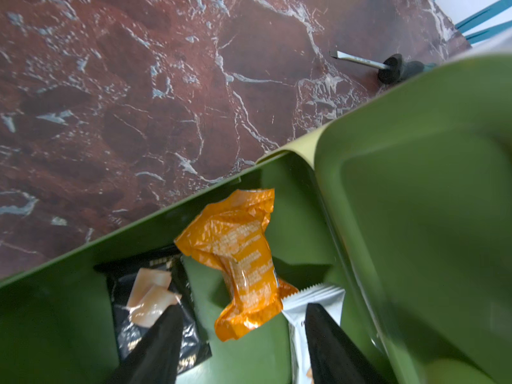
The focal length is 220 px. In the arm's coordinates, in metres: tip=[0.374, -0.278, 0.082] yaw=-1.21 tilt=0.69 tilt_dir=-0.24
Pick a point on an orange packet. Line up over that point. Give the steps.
Orange packet: pixel (223, 240)
Where the gripper would land: (206, 276)
Gap right in the picture: about 0.004 m
Gap up in the picture: about 0.025 m
Picture right, in the arm's axes = (cos(yaw), sin(yaw)) = (cos(-1.21), sin(-1.21)) = (0.353, -0.936)
Picture up, in the arm's axes = (-sin(yaw), cos(yaw)) = (0.936, 0.353)
Move = gap right * picture right + gap up * picture up = 0.004 * (0.353, -0.936) + 0.025 * (0.936, 0.353) = (0.025, 0.005) m
Target = tip + move = (0.374, -0.278) + (0.025, 0.005) = (0.399, -0.273) m
Distance to move = sqrt(0.025^2 + 0.005^2) = 0.025 m
Lined up to begin with (within 0.02 m)? 0.025 >= 0.02, so no
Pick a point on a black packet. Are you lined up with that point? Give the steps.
Black packet: pixel (162, 259)
Where the gripper would land: (206, 276)
Gap right in the picture: about -0.031 m
Gap up in the picture: about 0.017 m
Picture right, in the arm's axes = (cos(yaw), sin(yaw)) = (cos(-1.21), sin(-1.21)) = (0.353, -0.936)
Picture up, in the arm's axes = (-sin(yaw), cos(yaw)) = (0.936, 0.353)
Move = gap right * picture right + gap up * picture up = -0.031 * (0.353, -0.936) + 0.017 * (0.936, 0.353) = (0.005, 0.035) m
Target = tip + move = (0.374, -0.278) + (0.005, 0.035) = (0.379, -0.243) m
Distance to move = sqrt(0.005^2 + 0.035^2) = 0.035 m
Lined up (within 0.02 m)? 0.035 >= 0.02, so no
